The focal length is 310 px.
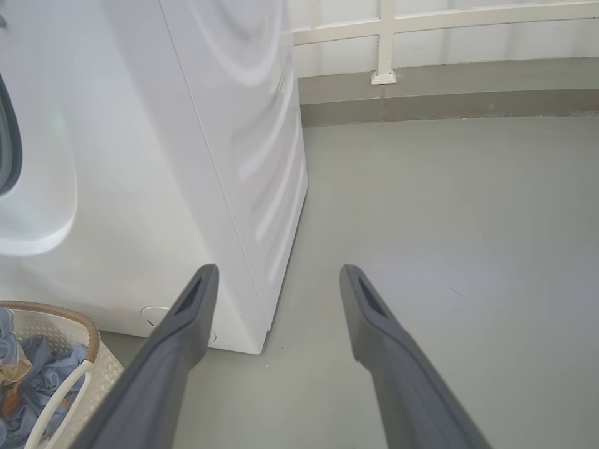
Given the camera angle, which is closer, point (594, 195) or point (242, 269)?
point (242, 269)

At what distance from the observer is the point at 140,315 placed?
37.9 centimetres

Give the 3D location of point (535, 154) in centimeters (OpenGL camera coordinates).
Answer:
(49.4, 14.6, -68.2)

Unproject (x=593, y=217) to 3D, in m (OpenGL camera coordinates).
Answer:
(0.484, 0.012, -0.537)

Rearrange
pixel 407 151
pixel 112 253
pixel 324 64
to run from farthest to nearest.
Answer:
pixel 324 64, pixel 407 151, pixel 112 253

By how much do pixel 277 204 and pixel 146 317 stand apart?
233mm

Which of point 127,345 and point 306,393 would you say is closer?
point 306,393

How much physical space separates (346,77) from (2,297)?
1.00 meters

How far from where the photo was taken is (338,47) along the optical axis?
2.937ft

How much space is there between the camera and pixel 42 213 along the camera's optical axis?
29.2cm

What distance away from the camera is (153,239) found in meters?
0.26

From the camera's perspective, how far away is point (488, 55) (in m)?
0.92

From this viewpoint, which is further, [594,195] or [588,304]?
[594,195]

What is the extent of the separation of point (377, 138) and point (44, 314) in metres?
0.78

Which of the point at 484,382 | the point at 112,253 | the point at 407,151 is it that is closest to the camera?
the point at 112,253

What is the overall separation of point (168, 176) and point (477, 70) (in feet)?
3.25

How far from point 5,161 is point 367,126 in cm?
79.9

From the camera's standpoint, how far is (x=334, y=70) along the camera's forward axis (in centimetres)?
94.8

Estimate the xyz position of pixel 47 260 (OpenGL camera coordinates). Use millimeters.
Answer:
(-294, -43, -327)

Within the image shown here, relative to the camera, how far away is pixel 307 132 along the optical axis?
88.8cm

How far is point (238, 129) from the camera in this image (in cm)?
29.7

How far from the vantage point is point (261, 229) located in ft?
1.26

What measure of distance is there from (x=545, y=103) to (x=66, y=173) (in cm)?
98.4
